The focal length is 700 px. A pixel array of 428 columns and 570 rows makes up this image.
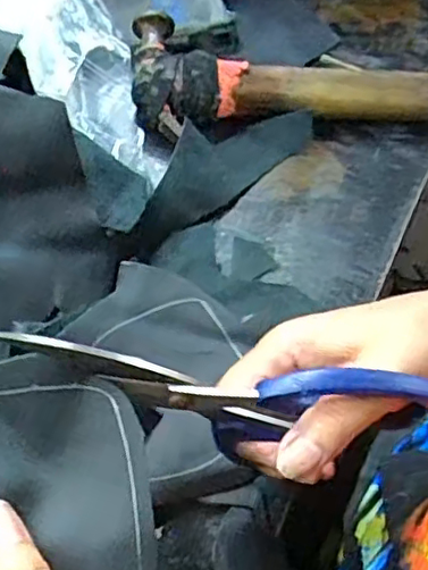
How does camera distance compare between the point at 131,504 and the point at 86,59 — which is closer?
the point at 131,504

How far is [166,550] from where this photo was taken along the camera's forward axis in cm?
37.4

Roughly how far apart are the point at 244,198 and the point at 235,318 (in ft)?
0.312

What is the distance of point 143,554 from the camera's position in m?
0.254

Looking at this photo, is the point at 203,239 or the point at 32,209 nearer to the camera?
the point at 32,209

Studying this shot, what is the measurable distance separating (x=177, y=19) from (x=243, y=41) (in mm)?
54

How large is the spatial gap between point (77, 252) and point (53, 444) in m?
0.162

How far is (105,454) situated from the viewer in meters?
0.265

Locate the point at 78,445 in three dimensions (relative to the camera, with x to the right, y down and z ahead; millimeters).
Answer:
(-53, 62, 266)

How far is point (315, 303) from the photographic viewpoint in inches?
17.47

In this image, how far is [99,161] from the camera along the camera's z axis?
1.398ft

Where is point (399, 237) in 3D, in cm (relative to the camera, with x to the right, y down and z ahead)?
(12.1, -3.0, 46.5)

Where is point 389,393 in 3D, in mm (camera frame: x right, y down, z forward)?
(73, 45, 287)

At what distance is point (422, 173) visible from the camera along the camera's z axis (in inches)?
19.30

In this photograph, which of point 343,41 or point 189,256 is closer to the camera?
point 189,256

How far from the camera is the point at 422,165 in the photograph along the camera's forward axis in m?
0.494

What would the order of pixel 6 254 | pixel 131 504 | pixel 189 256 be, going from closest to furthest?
pixel 131 504 → pixel 6 254 → pixel 189 256

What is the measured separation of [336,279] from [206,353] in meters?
0.102

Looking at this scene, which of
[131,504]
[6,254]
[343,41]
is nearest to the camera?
[131,504]

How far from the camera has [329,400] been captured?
0.287m

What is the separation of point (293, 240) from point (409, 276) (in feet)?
2.936

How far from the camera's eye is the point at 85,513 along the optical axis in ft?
0.837

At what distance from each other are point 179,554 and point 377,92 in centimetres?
33.0
